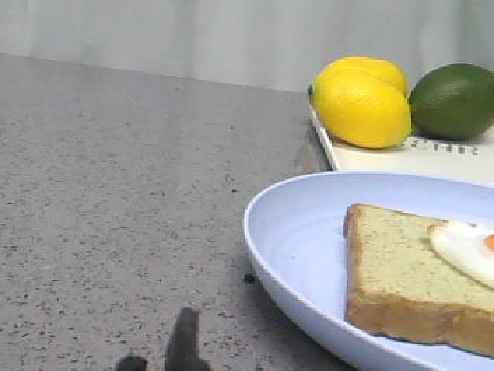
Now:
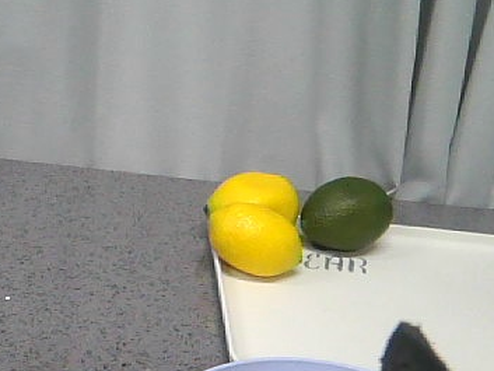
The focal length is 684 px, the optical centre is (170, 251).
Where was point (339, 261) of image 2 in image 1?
[448, 146]
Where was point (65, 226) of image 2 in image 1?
[167, 109]
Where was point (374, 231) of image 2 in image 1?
[486, 116]
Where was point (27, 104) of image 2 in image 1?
[130, 9]
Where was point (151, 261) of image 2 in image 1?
[254, 134]
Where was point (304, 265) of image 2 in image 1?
[411, 146]
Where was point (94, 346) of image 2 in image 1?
[203, 178]
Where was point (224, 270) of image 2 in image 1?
[328, 144]
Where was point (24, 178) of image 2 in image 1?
[125, 80]
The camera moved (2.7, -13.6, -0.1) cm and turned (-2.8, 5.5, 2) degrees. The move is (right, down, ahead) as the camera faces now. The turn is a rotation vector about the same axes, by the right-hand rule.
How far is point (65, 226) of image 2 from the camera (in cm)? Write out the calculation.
Match in image 1: (167, 109)
Lens distortion: small
Without the rotation = (167, 109) rotated by (2.8, -5.5, -2) degrees = (95, 74)
Disparity in y = 74 - 226 = -152 px
Pixels from centre = 74 - 251 = -177 px
Depth = (focal length × move down - pixels from centre × move ahead) / disparity = (684 × (-13.6) - (-177) × (-0.1)) / (-152) = (-9302.4 - 17.7) / (-152) = -9320.1 / (-152) = 61.3 cm
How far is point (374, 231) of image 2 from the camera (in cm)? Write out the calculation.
Match in image 1: (486, 116)
Lens distortion: small
Without the rotation = (486, 116) rotated by (2.8, -5.5, -2) degrees = (407, 77)
Disparity in y = 77 - 231 = -154 px
Pixels from centre = 77 - 251 = -174 px
Depth = (focal length × move down - pixels from centre × move ahead) / disparity = (684 × (-13.6) - (-174) × (-0.1)) / (-154) = (-9302.4 - 17.4) / (-154) = -9319.8 / (-154) = 60.5 cm
